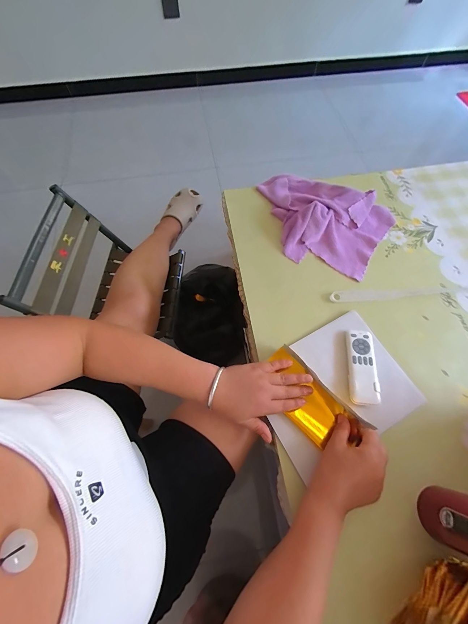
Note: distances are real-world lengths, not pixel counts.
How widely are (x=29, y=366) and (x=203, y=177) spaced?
1371 millimetres

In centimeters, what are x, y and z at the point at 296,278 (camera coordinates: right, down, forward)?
(13.0, -6.9, 53.8)

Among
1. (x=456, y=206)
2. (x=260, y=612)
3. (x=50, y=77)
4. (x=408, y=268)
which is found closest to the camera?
(x=260, y=612)

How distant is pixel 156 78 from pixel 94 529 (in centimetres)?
209.5

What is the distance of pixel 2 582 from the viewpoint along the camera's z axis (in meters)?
0.17

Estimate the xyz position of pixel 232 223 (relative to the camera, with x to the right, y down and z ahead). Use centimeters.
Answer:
(-0.3, -20.2, 59.3)

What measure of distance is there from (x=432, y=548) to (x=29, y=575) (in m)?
0.47

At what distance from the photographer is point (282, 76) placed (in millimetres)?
1914

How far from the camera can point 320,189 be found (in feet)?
1.97

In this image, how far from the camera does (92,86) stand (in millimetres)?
1420

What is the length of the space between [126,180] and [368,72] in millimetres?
2105

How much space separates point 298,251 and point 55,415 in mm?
495

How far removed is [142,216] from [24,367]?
1430mm

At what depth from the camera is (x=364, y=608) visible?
1.129 feet

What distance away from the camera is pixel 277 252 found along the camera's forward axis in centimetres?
56.2

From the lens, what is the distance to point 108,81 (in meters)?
1.43

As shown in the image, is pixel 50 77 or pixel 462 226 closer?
pixel 462 226

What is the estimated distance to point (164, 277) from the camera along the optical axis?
760 millimetres

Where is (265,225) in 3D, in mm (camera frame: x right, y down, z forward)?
(72, -197, 591)

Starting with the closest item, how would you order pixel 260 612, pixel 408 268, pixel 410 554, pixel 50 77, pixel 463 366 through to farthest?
pixel 260 612 < pixel 410 554 < pixel 463 366 < pixel 408 268 < pixel 50 77

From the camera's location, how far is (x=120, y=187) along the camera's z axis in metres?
1.32

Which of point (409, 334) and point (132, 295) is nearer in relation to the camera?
point (409, 334)

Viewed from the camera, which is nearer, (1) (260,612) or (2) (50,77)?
(1) (260,612)
